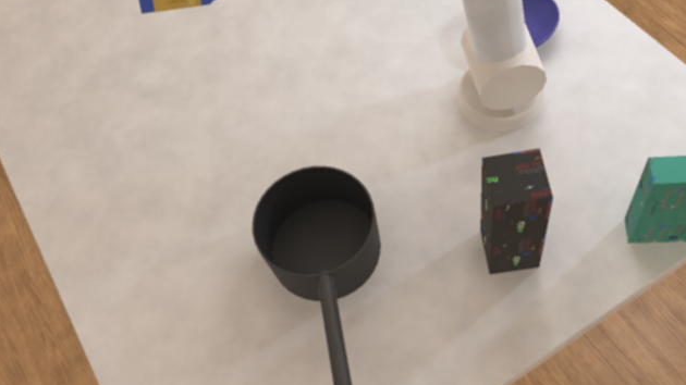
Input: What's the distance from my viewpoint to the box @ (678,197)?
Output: 0.873 m
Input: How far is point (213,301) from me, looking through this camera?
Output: 1.040 m
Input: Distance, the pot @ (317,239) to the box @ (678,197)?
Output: 0.483 m
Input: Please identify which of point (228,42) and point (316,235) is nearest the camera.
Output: point (316,235)
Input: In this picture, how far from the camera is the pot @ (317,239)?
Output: 1.060 m
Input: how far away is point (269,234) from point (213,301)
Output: 0.127 m
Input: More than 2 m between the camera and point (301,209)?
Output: no
